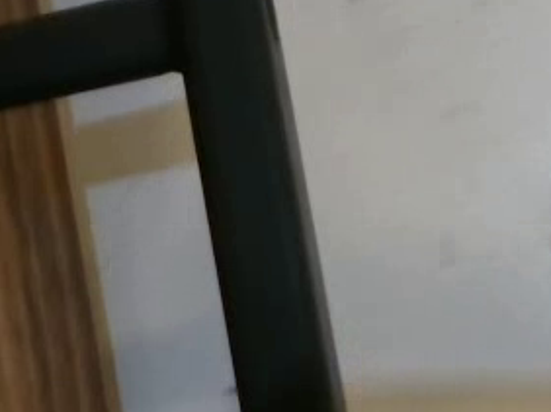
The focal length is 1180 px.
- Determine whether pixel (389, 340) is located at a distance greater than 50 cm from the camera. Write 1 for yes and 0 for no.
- 0
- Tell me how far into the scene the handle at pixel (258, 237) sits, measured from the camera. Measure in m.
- Maybe 0.169 m.
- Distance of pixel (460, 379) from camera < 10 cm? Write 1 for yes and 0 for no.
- 0
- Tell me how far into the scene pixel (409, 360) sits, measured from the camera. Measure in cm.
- Approximately 24.2 cm.
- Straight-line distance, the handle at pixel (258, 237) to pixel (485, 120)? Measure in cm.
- The distance is about 8.9 cm.
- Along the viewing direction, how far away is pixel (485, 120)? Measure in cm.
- Roughly 24.2 cm.
